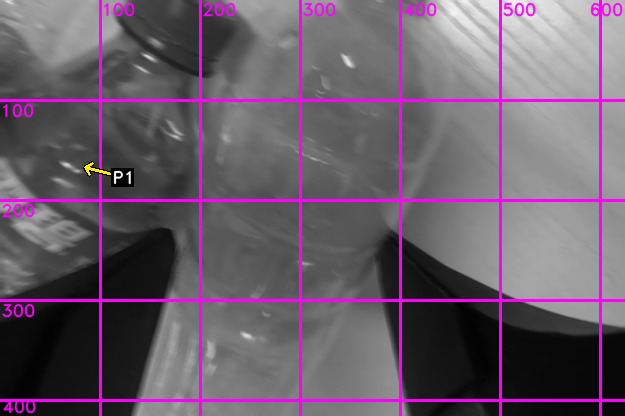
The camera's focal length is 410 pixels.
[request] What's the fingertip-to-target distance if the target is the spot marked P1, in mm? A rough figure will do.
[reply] Close to 67 mm.
